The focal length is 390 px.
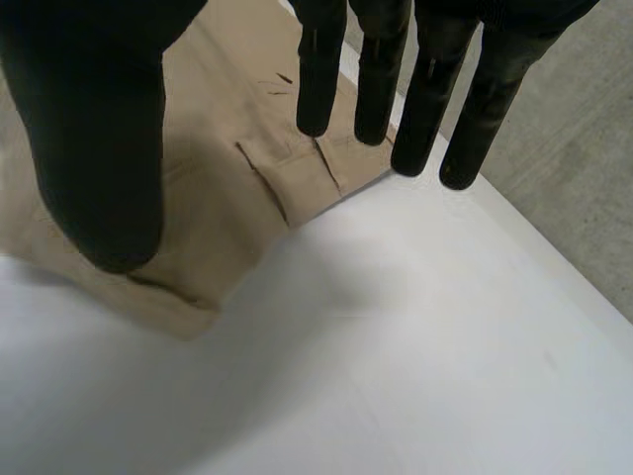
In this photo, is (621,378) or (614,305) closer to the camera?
(621,378)

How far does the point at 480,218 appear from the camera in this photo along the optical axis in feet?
1.548

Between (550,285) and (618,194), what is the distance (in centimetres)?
21.0

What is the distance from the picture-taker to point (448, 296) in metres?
0.326

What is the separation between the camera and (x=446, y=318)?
310mm

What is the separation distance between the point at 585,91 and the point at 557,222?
0.190 m

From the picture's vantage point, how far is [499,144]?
0.633m

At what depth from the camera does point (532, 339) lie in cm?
33.7

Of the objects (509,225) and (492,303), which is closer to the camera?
(492,303)

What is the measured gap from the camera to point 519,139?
61.4 centimetres

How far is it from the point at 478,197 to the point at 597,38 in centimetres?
27.8

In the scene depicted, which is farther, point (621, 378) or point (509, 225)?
point (509, 225)

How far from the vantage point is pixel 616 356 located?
40.2cm

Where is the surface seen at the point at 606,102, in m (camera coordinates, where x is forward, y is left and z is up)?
(0.537, -0.409, 0.184)

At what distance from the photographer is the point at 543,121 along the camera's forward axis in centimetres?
59.1

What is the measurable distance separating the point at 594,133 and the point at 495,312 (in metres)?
0.383

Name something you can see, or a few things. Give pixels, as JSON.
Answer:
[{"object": "shorts", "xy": [228, 198]}]

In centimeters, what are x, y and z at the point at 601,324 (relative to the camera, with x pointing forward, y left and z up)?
(44.6, -33.4, -10.4)
